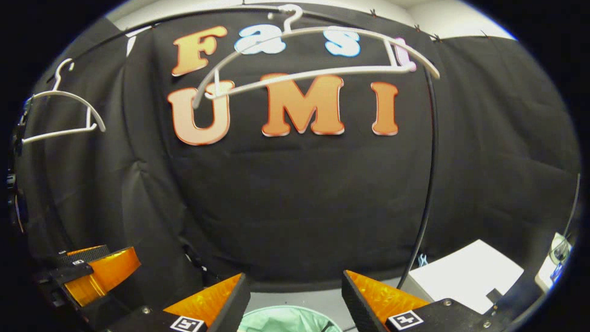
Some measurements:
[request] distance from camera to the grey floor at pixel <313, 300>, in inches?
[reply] 35.8 in
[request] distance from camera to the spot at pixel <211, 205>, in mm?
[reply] 893 mm
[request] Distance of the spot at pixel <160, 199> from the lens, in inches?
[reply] 32.3 in
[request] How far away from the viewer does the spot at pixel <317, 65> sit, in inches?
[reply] 32.3 in
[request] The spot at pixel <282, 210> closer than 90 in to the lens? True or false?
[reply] true
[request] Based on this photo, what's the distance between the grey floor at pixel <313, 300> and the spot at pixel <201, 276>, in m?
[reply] 0.745 m
